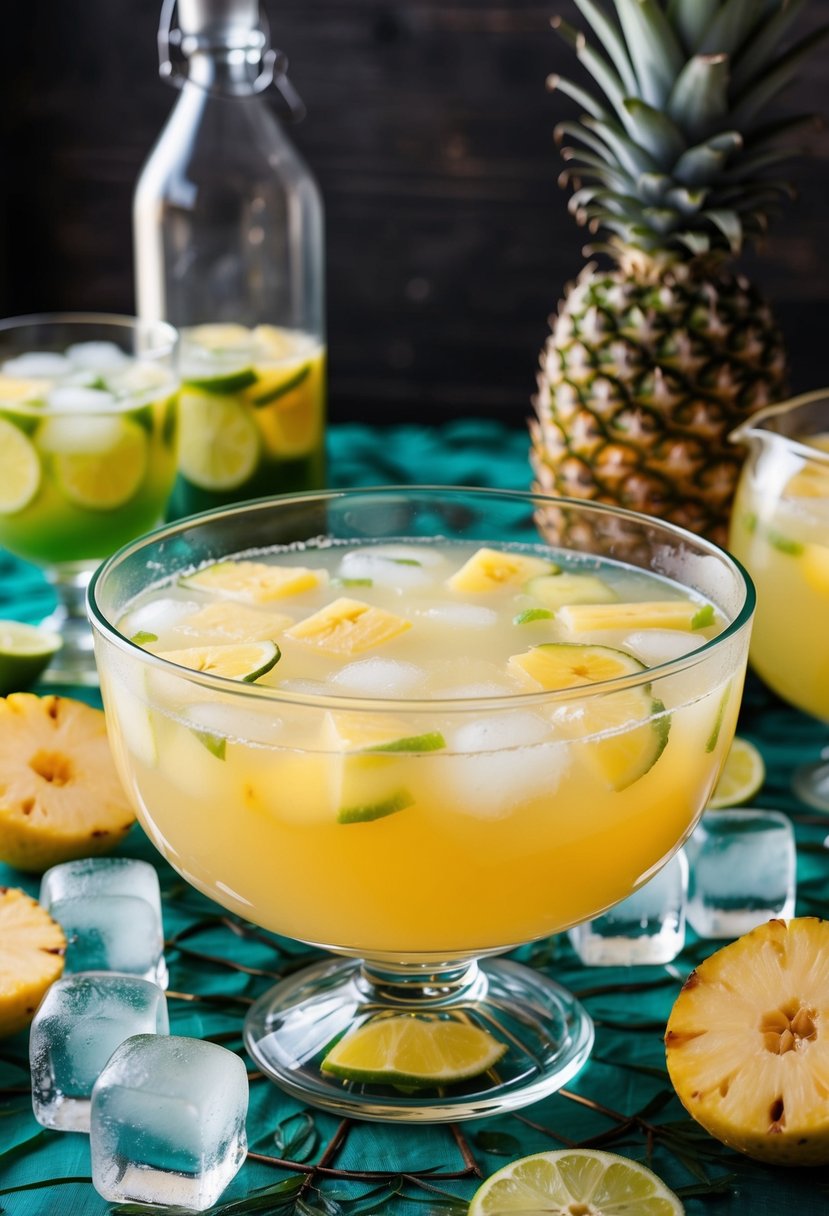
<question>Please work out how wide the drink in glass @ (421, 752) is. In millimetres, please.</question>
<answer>About 176 millimetres across.</answer>
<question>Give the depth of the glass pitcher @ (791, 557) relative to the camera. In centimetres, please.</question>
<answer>Roughly 86.5 centimetres from the viewpoint.</answer>
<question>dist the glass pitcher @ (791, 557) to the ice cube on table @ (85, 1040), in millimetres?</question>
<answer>About 320 millimetres, straight-line.</answer>
